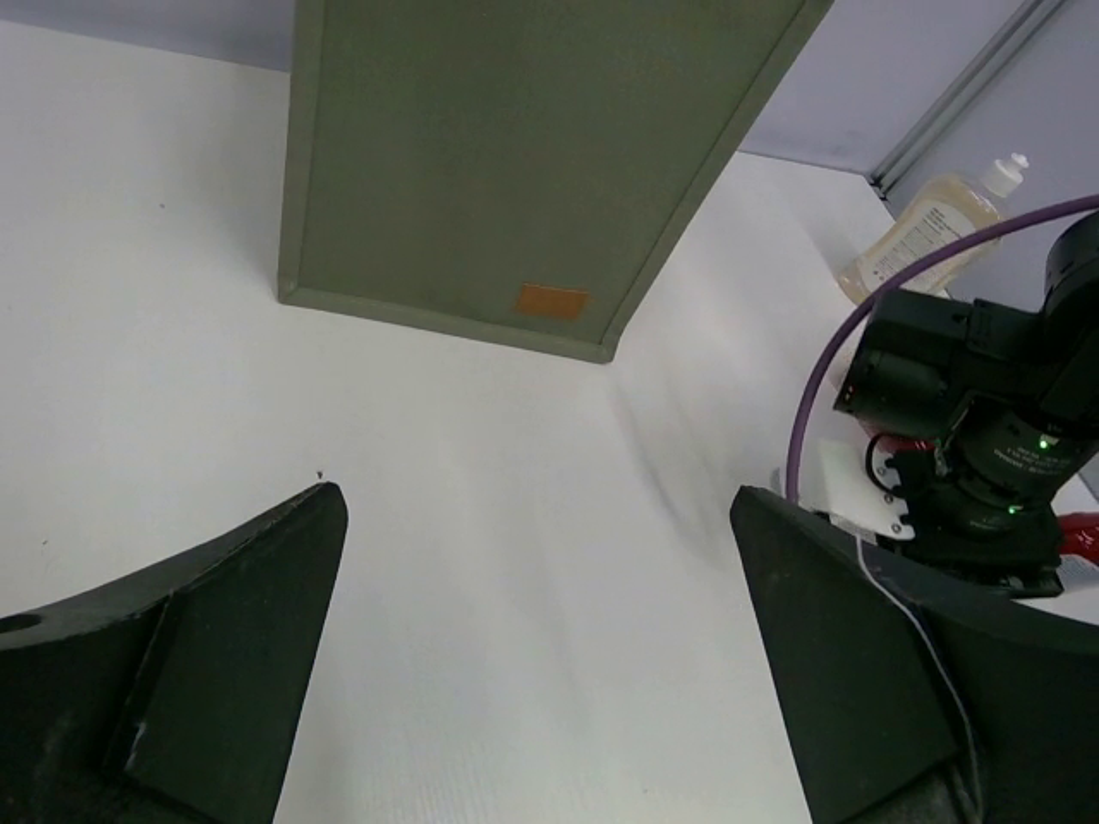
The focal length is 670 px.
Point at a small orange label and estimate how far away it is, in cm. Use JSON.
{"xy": [540, 301], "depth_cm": 47.5}
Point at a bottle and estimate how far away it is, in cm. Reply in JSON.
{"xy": [952, 206], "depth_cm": 61.6}
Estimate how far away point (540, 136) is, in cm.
37.0
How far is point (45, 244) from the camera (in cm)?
40.5
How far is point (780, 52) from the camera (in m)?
0.341
